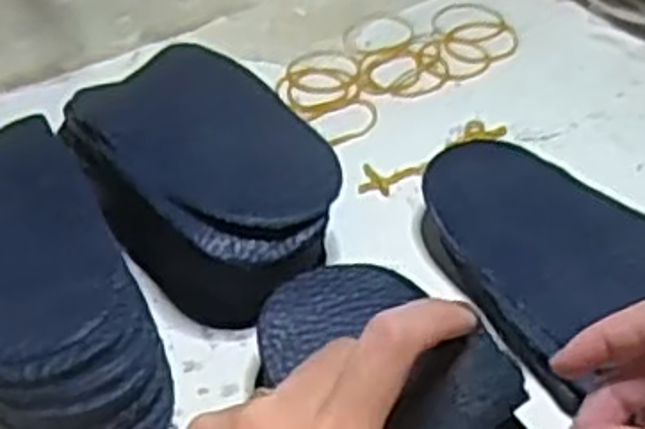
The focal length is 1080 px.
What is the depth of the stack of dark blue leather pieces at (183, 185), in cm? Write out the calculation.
Edge pixels: (67, 101), (259, 315)
Physical size ≈ 13.0 cm
Apparent size = sqrt((259 - 67)^2 + (315 - 101)^2) = 288 px
Depth = focal length * physical size / apparent size = 1080 * 13.0 / 288 = 48.8 cm
